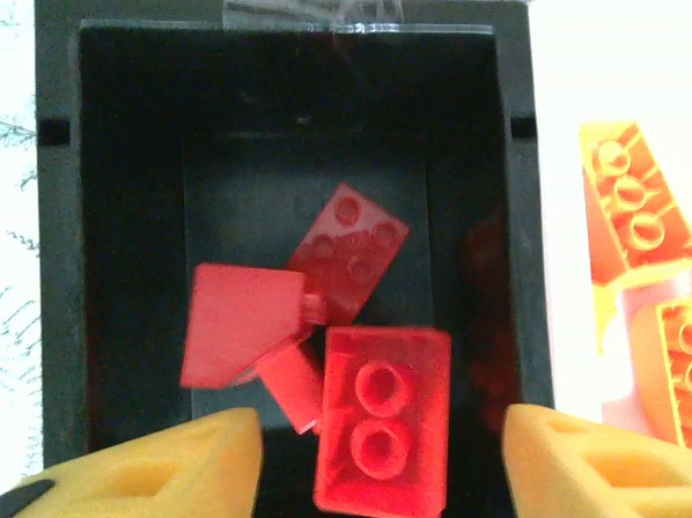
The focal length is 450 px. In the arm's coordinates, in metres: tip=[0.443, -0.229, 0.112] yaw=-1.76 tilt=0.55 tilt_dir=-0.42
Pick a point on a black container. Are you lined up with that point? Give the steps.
Black container: pixel (60, 273)
Spot straight below the gripper: (369, 401)
Gap right in the image ≈ -0.072 m
Gap up in the image ≈ 0.033 m
Image right, in the arm's axes = (cos(yaw), sin(yaw)) = (cos(-1.76), sin(-1.76)) = (-0.188, -0.982)
Image up, in the arm's axes = (-sin(yaw), cos(yaw)) = (0.982, -0.188)
Move = gap right × image right + gap up × image up = -0.072 × (-0.188, -0.982) + 0.033 × (0.982, -0.188) = (0.046, 0.064) m
Goal = tip + move = (0.443, -0.229) + (0.046, 0.064) = (0.489, -0.165) m
Distance to move = √(0.046² + 0.064²) = 0.079 m
Lined up (within 0.02 m)? 0.079 ≥ 0.02, so no
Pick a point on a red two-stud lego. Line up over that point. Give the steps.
Red two-stud lego: pixel (384, 421)
Spot straight below the gripper: (369, 401)
Gap right in the image ≈ 0.004 m
Gap up in the image ≈ -0.005 m
Image right, in the arm's axes = (cos(yaw), sin(yaw)) = (cos(-1.76), sin(-1.76)) = (-0.188, -0.982)
Image up, in the arm's axes = (-sin(yaw), cos(yaw)) = (0.982, -0.188)
Move = gap right × image right + gap up × image up = 0.004 × (-0.188, -0.982) + (-0.005) × (0.982, -0.188) = (-0.006, -0.003) m
Goal = tip + move = (0.443, -0.229) + (-0.006, -0.003) = (0.437, -0.232) m
Distance to move = √((-0.006)² + (-0.003)²) = 0.007 m
Already lined up (within 0.02 m)? 0.007 < 0.02, so yes
